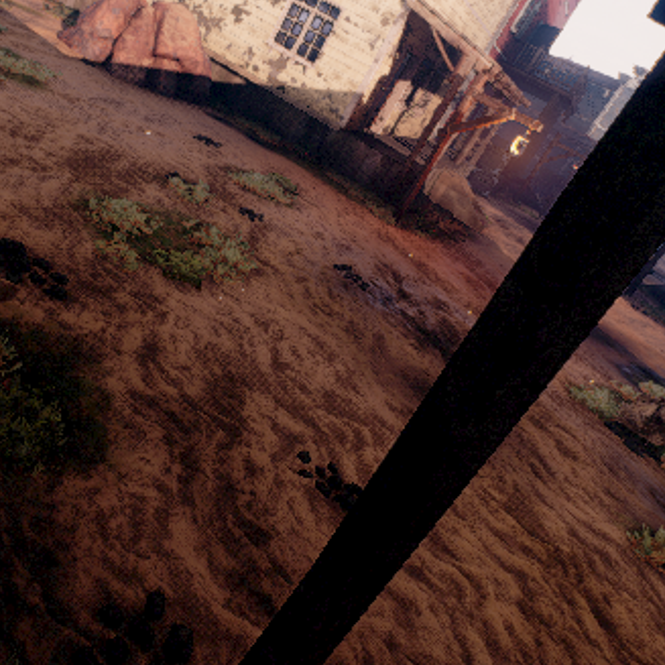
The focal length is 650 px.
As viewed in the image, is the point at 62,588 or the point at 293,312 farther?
the point at 293,312

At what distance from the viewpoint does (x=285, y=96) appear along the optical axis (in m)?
15.2

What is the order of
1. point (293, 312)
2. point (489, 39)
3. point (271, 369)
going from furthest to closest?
point (489, 39) > point (293, 312) > point (271, 369)

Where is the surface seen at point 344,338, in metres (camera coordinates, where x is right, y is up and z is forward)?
(0.09, -0.03, 7.47)

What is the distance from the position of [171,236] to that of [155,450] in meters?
3.71

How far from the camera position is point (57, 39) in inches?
504

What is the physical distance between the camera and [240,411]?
510 cm

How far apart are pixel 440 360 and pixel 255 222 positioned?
10.5ft

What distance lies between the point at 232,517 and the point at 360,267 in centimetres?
646

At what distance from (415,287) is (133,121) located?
217 inches

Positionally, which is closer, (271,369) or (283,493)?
(283,493)

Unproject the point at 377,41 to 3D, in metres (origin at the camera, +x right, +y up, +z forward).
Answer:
(0.98, 6.58, 14.30)

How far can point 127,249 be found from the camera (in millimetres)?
6272

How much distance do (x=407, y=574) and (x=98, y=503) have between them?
2161 mm

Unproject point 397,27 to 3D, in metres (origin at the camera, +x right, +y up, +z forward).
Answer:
(1.41, 6.79, 14.08)

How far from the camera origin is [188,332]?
563 centimetres

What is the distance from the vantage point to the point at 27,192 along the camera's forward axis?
20.6 feet

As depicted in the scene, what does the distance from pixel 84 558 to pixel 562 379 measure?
8.56 meters

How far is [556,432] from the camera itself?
8.42 m

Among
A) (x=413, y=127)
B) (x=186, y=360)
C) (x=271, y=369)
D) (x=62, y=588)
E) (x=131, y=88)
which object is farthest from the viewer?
(x=413, y=127)

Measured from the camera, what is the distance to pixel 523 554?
5.76m

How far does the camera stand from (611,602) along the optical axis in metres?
5.85

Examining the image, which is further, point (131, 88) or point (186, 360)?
point (131, 88)
